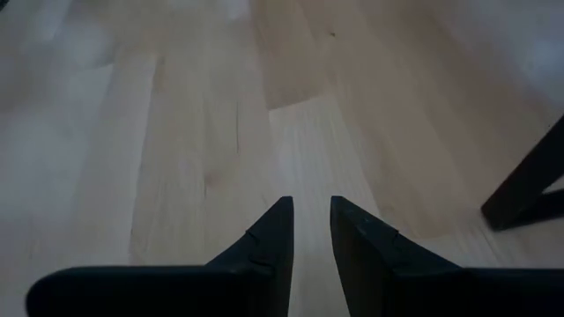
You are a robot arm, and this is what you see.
camera to the spot at pixel (16, 32) longer than camera to the spot at pixel (463, 70)?
Yes
Which is the closer of the two, the spot at pixel (148, 195) or the spot at pixel (471, 239)?
The spot at pixel (471, 239)
Which is further off, the spot at pixel (52, 260) or the spot at pixel (3, 176)?
The spot at pixel (3, 176)
How far is it from the spot at pixel (148, 195) over to the spot at pixel (463, 70)? (Unit: inches) Round it.
8 inches
Could you work out the distance between the spot at pixel (16, 32) and the spot at pixel (241, 212)? (Unit: inches) Round it.
15 inches
Find the real distance, not the image one, between the spot at pixel (3, 176) and the spot at pixel (471, 239). (Unit: inches) Round it.
12 inches
For this image, determine the depth of the spot at pixel (241, 212). (Unit: inches) Round it.
6 inches
